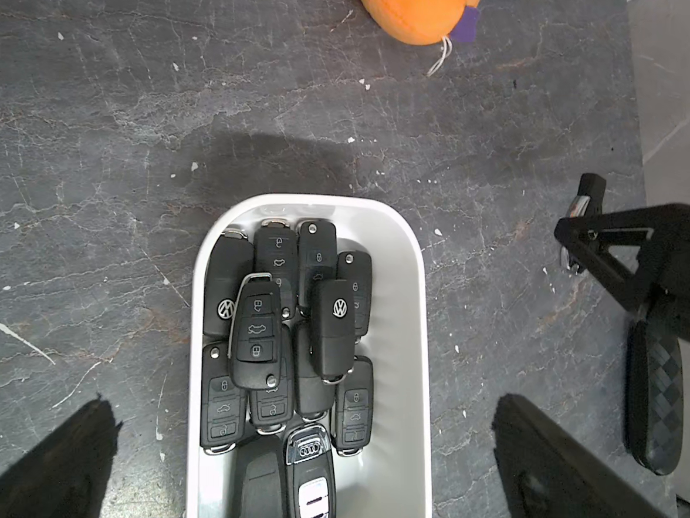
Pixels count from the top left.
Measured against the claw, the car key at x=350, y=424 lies right.
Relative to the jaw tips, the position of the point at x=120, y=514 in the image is lower.
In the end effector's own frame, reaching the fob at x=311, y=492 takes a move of 0.005 meters to the right, 0.215 meters down and 0.103 meters forward.
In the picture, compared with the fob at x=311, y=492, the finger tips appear higher.
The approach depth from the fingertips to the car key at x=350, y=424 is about 0.135 meters.
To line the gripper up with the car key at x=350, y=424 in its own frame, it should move 0.035 meters to the right and 0.190 meters down.
